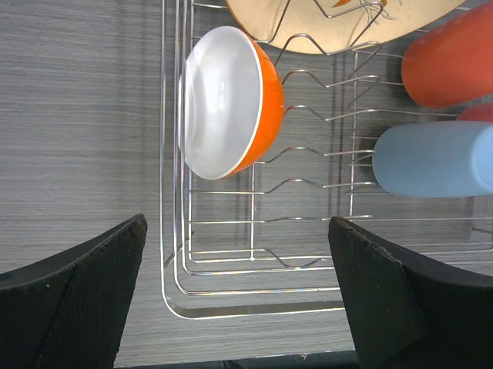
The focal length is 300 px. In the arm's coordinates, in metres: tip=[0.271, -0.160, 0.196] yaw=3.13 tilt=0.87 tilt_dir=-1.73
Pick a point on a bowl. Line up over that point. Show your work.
Bowl: at (233, 86)
Spot straight below the gripper: (212, 199)
Gap right in the picture ≈ 0.011 m
Gap up in the picture ≈ 0.097 m
Picture right, in the arm's axes = (cos(yaw), sin(yaw)) = (cos(3.13), sin(3.13)) = (-1.000, 0.012)
Picture up, in the arm's axes = (-sin(yaw), cos(yaw)) = (-0.012, -1.000)
Move = gap right × picture right + gap up × picture up = 0.011 × (-1.000, 0.012) + 0.097 × (-0.012, -1.000) = (-0.012, -0.097) m
Target = tip + move = (0.271, -0.160) + (-0.012, -0.097) = (0.259, -0.257) m
Length of the move = √((-0.012)² + (-0.097)²) = 0.098 m
Lined up to begin with (within 0.02 m)? 0.098 ≥ 0.02, so no
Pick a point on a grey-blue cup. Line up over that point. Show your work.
Grey-blue cup: at (427, 159)
Spot straight below the gripper: (212, 199)
Gap right in the picture ≈ 0.175 m
Gap up in the picture ≈ 0.039 m
Picture right, in the arm's axes = (cos(yaw), sin(yaw)) = (cos(3.13), sin(3.13)) = (-1.000, 0.012)
Picture up, in the arm's axes = (-sin(yaw), cos(yaw)) = (-0.012, -1.000)
Move = gap right × picture right + gap up × picture up = 0.175 × (-1.000, 0.012) + 0.039 × (-0.012, -1.000) = (-0.175, -0.037) m
Target = tip + move = (0.271, -0.160) + (-0.175, -0.037) = (0.096, -0.197) m
Length of the move = √((-0.175)² + (-0.037)²) = 0.179 m
Lined up to begin with (within 0.02 m)? 0.179 ≥ 0.02, so no
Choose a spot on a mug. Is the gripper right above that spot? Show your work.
Mug: at (447, 64)
Spot straight below the gripper: (212, 199)
Gap right in the picture ≈ 0.208 m
Gap up in the picture ≈ 0.127 m
Picture right, in the arm's axes = (cos(yaw), sin(yaw)) = (cos(3.13), sin(3.13)) = (-1.000, 0.012)
Picture up, in the arm's axes = (-sin(yaw), cos(yaw)) = (-0.012, -1.000)
Move = gap right × picture right + gap up × picture up = 0.208 × (-1.000, 0.012) + 0.127 × (-0.012, -1.000) = (-0.210, -0.125) m
Target = tip + move = (0.271, -0.160) + (-0.210, -0.125) = (0.061, -0.285) m
Length of the move = √((-0.210)² + (-0.125)²) = 0.244 m
Lined up (within 0.02 m)? 0.244 ≥ 0.02, so no
